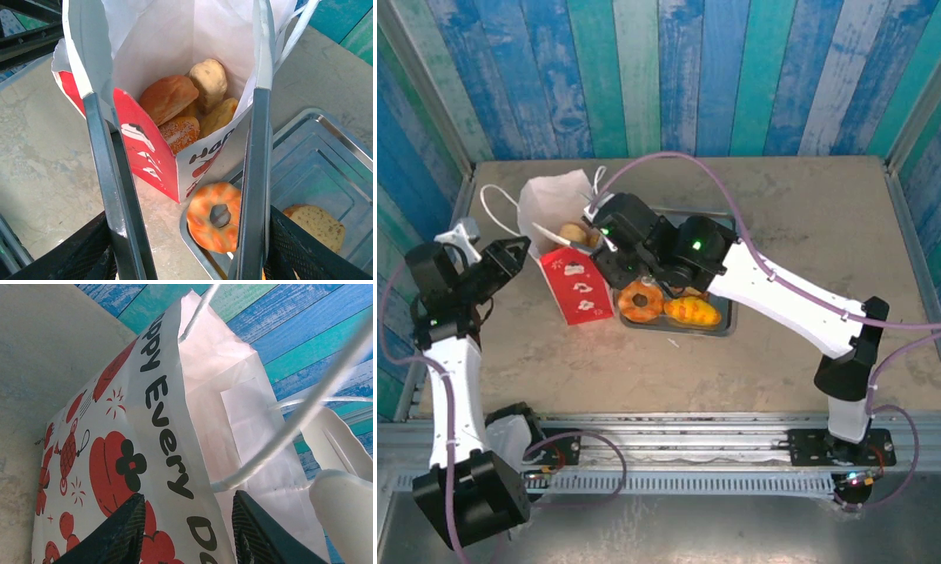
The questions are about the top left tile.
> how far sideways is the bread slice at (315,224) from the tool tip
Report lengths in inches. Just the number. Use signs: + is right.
8
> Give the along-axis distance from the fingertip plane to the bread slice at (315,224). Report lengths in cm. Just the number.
18
